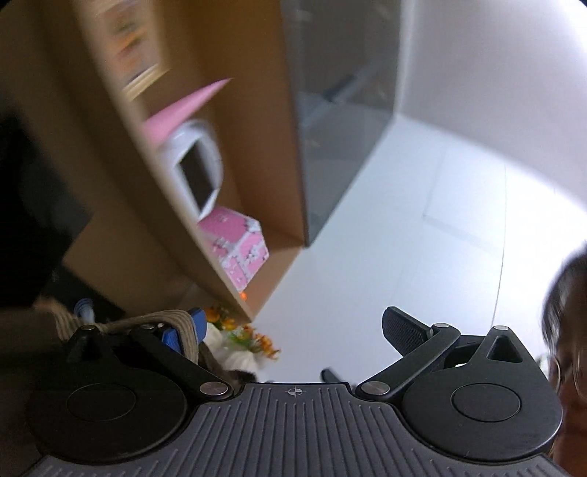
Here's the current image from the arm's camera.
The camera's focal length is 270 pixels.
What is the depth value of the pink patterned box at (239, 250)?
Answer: 25.8 inches
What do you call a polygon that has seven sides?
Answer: A polygon with seven sides is called a heptagon.
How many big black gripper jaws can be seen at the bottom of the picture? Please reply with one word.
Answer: Two
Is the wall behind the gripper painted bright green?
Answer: No, the wall is white.
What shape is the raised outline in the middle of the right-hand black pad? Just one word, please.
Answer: Oval
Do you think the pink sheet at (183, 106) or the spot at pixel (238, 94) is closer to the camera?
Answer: the pink sheet at (183, 106)
